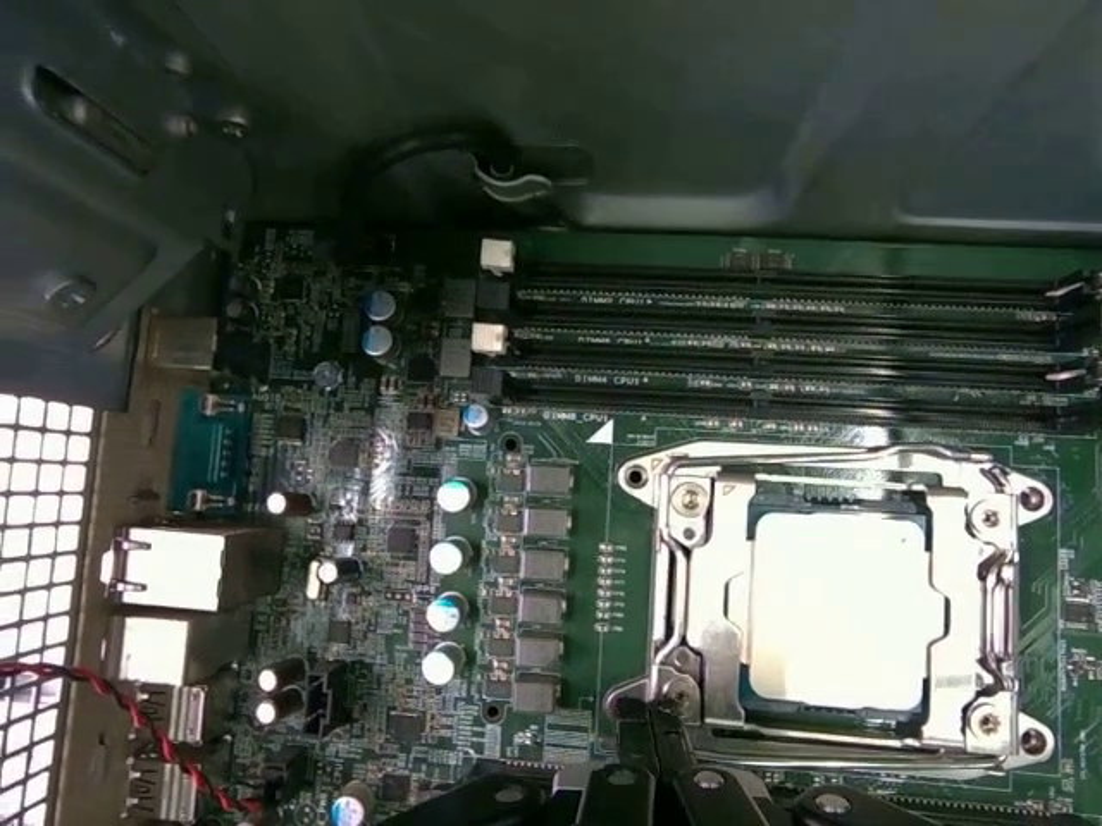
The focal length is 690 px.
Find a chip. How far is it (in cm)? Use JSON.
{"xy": [839, 604], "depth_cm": 15.6}
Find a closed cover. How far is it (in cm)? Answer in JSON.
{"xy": [689, 585], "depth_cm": 16.2}
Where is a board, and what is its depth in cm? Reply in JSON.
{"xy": [415, 568], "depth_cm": 17.3}
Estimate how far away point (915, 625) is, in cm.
15.4
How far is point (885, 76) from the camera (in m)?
0.11
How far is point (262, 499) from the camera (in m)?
0.18
